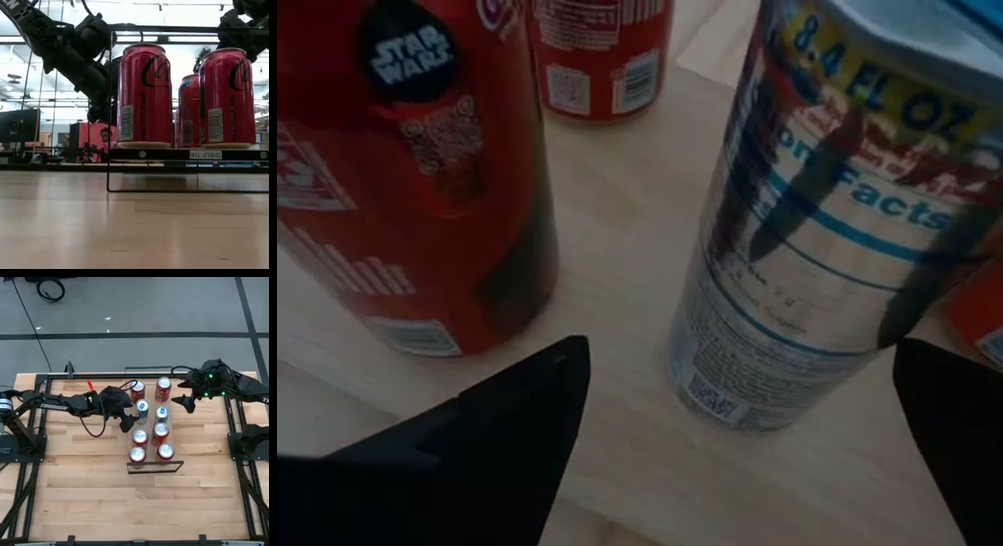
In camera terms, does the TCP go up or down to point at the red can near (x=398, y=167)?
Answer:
up
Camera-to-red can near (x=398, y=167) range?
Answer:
8.3 cm
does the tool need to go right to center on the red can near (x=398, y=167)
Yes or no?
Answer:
no
